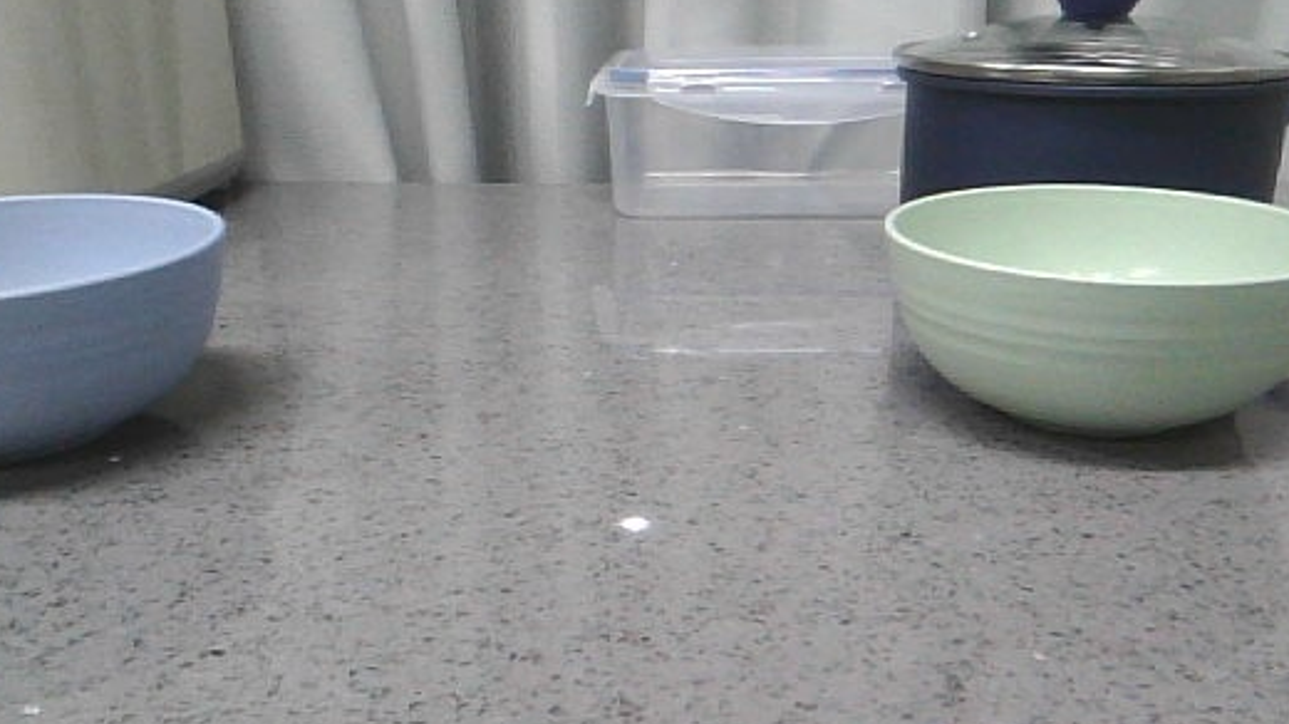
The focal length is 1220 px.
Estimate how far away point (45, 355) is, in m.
0.31
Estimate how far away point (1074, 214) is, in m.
0.43
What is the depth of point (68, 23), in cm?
50.9
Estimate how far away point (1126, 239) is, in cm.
42.8
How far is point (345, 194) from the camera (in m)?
0.75
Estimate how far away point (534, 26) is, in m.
0.74
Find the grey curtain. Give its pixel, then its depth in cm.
(308, 43), 71.6 cm
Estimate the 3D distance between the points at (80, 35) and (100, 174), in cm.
5.7
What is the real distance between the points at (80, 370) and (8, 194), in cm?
24.1
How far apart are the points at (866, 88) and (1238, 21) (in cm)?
30.9
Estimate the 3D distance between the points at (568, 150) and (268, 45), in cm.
18.3
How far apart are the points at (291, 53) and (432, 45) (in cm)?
8.2
